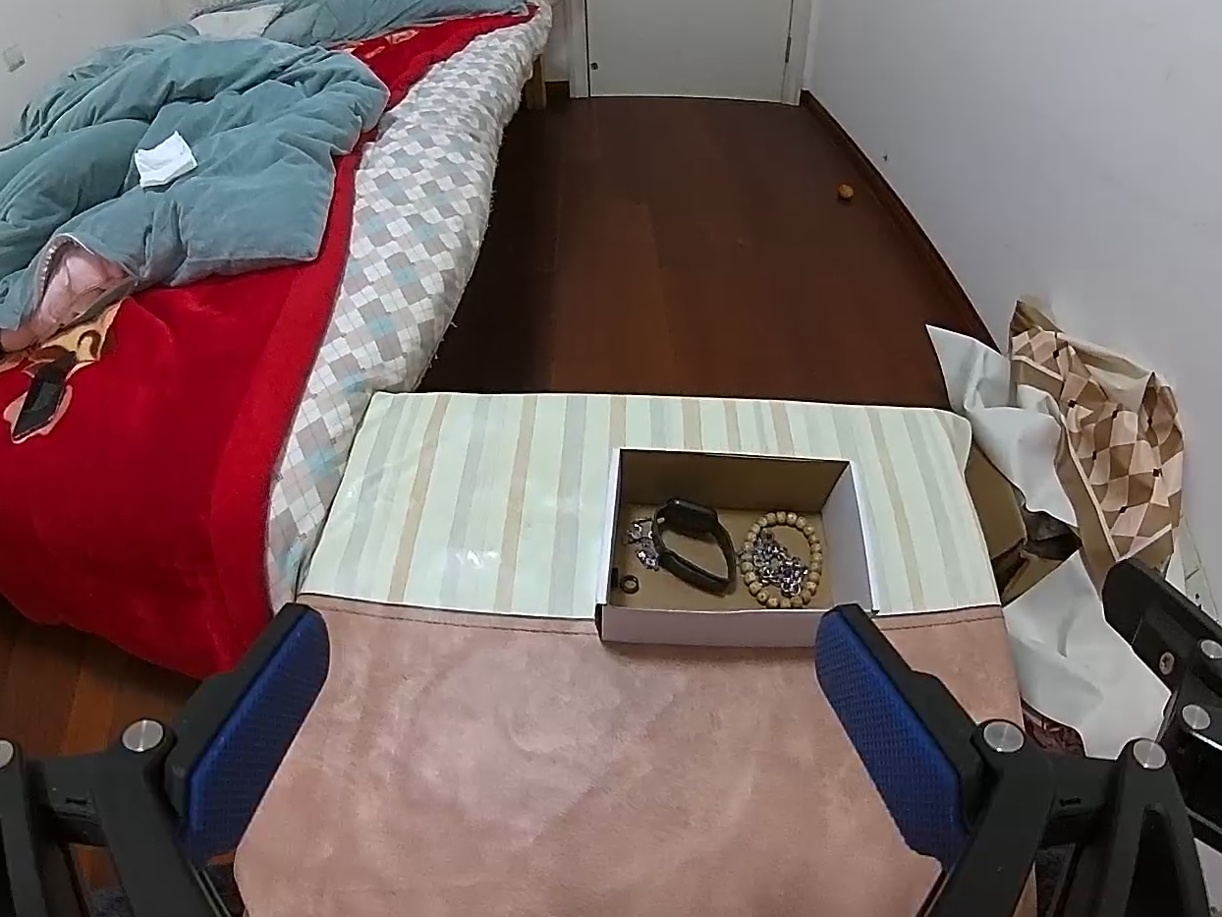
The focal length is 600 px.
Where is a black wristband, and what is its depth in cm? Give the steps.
Location: (687, 518)
Edges: (677, 499), (709, 593)
Size in pixels = √((709 − 677)² + (593 − 499)²) = 99 px
Real size ≈ 7.4 cm
Distance = focal length × real size / size in pixels = 600 × 7.4 / 99 = 44.8 cm
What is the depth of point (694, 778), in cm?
34.5
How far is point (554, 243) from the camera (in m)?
1.494
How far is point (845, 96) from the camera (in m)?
1.727
